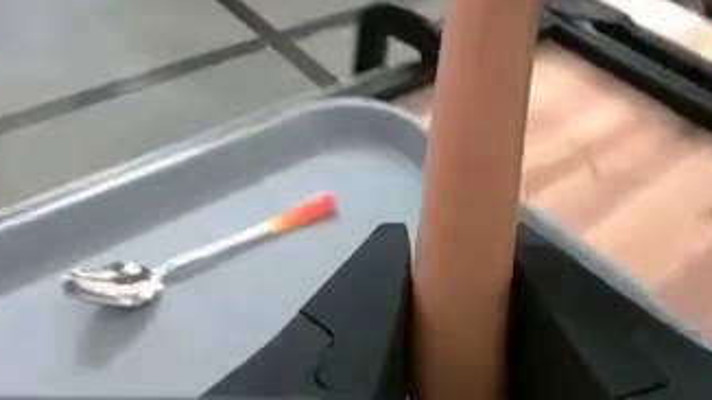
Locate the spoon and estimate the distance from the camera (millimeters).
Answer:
(202, 254), 440 millimeters

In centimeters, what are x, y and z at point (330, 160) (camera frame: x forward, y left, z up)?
(51.7, 1.8, 2.9)

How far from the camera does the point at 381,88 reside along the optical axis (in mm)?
572

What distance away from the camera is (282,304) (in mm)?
420

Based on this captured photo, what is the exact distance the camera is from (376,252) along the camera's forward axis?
9.3 centimetres

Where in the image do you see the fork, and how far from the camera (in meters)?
(472, 108), 0.085 meters

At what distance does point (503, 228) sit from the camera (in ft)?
0.286

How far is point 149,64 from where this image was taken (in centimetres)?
214.6

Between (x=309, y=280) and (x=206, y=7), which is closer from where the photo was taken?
(x=309, y=280)

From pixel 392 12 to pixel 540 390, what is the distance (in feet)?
1.819

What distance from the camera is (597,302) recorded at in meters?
0.078

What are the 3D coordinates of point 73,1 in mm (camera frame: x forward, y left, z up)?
(2377, 952, 672)

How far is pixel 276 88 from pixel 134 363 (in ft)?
5.774

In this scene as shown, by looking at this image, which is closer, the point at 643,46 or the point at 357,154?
the point at 357,154

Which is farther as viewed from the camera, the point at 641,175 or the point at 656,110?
the point at 656,110

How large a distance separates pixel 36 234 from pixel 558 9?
20.41 inches

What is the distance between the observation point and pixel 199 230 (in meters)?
0.459

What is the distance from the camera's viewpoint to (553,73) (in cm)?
64.3

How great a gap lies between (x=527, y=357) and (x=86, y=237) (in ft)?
1.308
